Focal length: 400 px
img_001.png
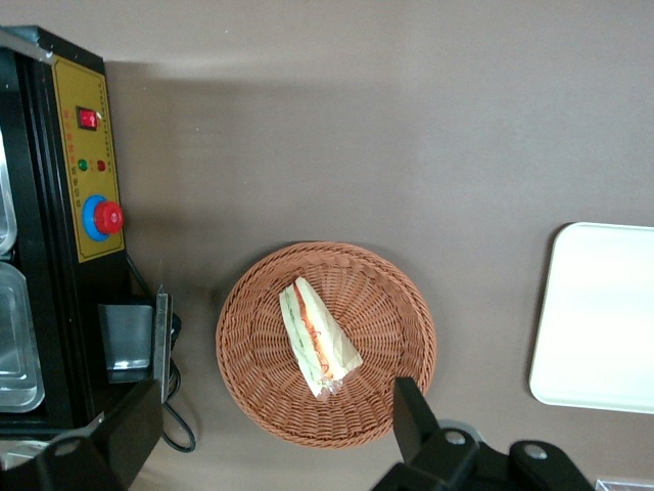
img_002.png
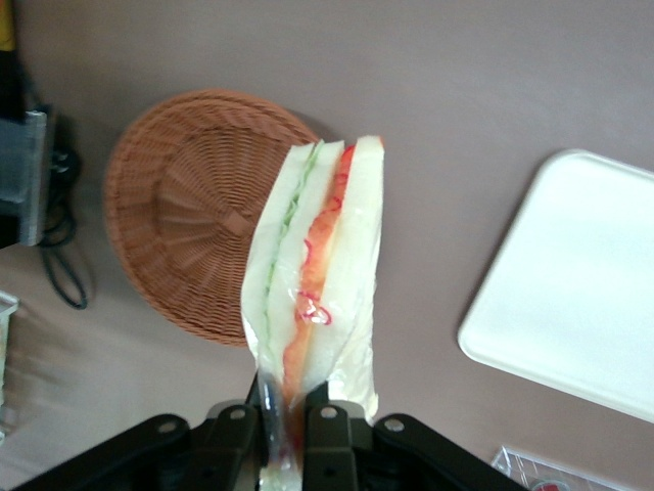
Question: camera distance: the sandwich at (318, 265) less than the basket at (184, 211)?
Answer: Yes.

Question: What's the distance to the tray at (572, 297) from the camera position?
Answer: Approx. 453 millimeters.

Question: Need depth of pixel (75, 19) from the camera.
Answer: Approx. 437 millimeters.

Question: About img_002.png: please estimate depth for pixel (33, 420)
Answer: Approx. 683 millimeters.

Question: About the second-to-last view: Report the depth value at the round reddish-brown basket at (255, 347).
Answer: Approx. 577 millimeters.

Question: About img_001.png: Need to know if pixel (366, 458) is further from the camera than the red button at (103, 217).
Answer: Yes.

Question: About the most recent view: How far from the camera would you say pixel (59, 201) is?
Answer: Approx. 508 millimeters.

